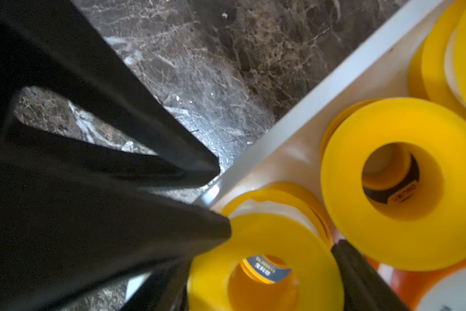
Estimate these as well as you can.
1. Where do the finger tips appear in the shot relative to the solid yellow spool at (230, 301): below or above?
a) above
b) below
a) above
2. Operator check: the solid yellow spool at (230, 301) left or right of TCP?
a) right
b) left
b) left
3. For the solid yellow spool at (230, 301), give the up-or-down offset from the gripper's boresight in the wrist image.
0.3 centimeters down
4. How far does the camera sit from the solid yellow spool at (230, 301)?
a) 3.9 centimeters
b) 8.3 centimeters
b) 8.3 centimeters
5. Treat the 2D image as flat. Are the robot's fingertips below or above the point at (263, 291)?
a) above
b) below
a) above
